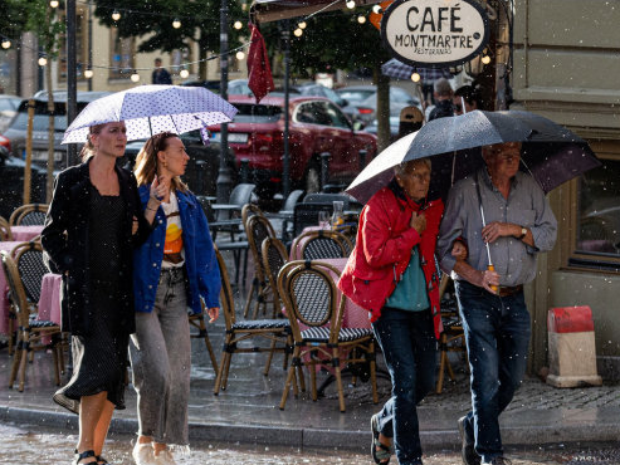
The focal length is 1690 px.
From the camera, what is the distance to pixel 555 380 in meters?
11.4

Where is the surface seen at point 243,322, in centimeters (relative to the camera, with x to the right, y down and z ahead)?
(-46, 62, 1162)

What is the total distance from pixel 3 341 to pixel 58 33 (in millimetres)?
18859

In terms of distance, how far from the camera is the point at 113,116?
8778 mm

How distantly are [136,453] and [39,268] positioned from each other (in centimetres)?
368

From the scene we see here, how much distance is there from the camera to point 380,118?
26.5 meters

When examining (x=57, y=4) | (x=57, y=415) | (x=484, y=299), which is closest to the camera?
(x=484, y=299)

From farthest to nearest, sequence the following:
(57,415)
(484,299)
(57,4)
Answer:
(57,4) → (57,415) → (484,299)

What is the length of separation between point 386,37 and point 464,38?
1.84 feet

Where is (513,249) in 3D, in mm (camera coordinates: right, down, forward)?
(1032, 86, 8552)

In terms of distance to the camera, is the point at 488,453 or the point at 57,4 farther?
the point at 57,4

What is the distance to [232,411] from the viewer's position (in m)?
10.7

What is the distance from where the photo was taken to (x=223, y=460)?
942 cm

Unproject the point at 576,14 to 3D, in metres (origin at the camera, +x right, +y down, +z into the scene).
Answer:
(1.85, -1.52, 11.73)

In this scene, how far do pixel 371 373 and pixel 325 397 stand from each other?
431mm

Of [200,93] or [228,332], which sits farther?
[228,332]

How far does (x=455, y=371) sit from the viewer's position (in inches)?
484

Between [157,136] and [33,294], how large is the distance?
368 cm

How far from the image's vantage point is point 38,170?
23.8 m

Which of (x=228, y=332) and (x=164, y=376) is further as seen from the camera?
(x=228, y=332)

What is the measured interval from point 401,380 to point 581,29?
4.12 meters

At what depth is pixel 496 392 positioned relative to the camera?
8.63 meters

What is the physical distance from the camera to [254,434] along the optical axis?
10.0 m
